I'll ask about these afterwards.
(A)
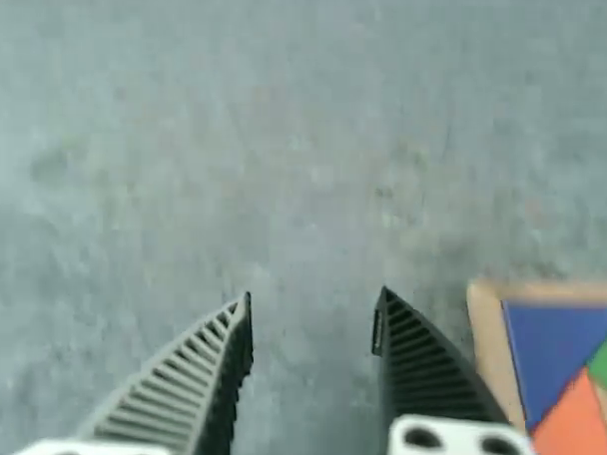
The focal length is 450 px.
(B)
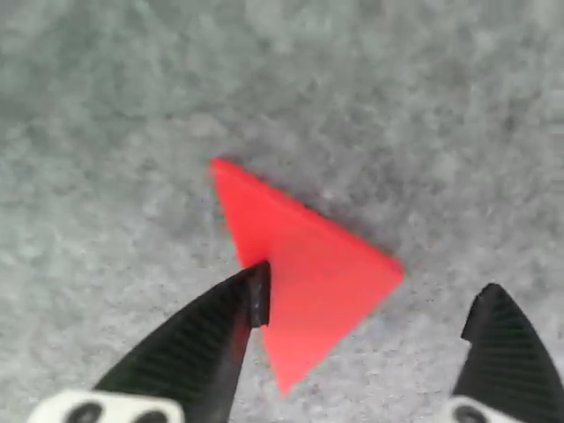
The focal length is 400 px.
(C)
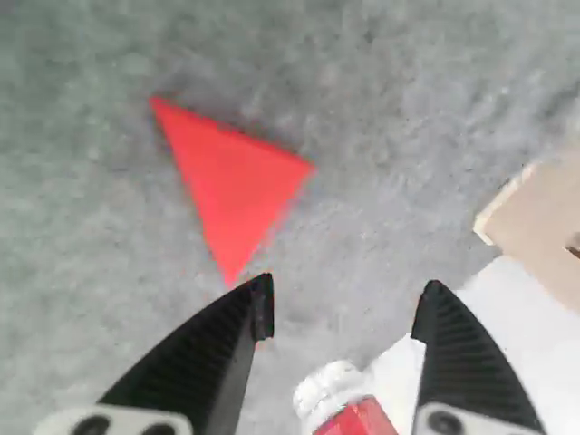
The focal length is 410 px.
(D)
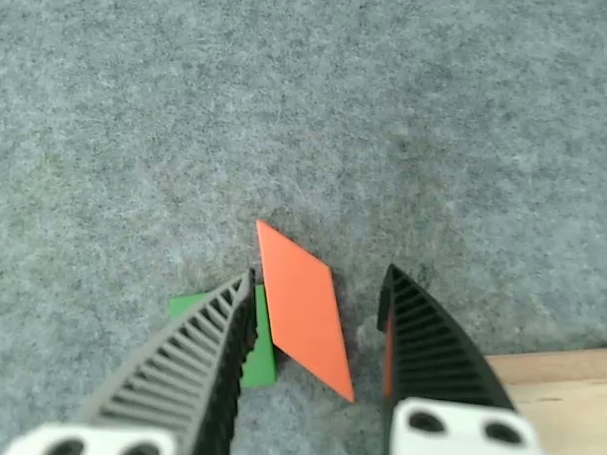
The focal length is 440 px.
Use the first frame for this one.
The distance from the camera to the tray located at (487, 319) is 7 inches.
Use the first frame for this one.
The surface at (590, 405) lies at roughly 6 inches from the camera.
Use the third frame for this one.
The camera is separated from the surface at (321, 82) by 6 inches.
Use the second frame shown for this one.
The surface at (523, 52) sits 4 inches from the camera.
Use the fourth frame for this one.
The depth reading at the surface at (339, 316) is 6 inches.
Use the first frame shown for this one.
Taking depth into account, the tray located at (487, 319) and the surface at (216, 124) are 6 inches apart.
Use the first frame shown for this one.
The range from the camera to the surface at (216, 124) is 9 inches.
